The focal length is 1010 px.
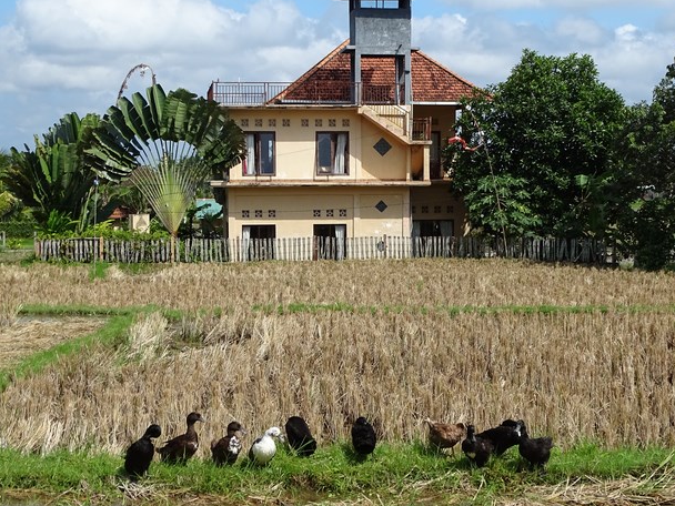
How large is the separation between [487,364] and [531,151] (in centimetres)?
2102

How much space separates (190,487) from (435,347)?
5721mm

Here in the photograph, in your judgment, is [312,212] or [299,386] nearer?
[299,386]

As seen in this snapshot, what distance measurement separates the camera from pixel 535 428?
9.62 m

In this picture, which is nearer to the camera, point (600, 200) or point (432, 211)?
point (600, 200)

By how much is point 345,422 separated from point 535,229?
23.3m

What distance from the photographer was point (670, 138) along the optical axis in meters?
26.6

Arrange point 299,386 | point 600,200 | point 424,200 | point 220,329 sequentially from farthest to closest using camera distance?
1. point 424,200
2. point 600,200
3. point 220,329
4. point 299,386

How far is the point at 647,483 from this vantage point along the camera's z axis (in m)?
8.30

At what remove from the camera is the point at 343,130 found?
3365 centimetres

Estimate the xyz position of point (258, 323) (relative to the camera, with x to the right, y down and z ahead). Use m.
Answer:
(-1.23, 1.09, 15.59)

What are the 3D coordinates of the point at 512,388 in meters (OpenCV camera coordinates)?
(1.92, 1.49, 11.11)

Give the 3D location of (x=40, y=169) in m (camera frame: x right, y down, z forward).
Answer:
(-9.78, -2.76, 33.07)

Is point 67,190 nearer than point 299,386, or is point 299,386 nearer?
point 299,386

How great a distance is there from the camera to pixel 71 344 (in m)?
14.1

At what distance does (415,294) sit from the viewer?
19923 mm

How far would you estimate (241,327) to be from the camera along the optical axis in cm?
1596

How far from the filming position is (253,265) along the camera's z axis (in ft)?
91.7

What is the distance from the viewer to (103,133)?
3035cm

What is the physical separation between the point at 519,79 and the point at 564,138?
8.16 ft

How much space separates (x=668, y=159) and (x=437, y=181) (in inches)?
376

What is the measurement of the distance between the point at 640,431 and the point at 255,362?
5050mm

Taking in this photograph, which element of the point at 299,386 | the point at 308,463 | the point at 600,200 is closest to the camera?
the point at 308,463
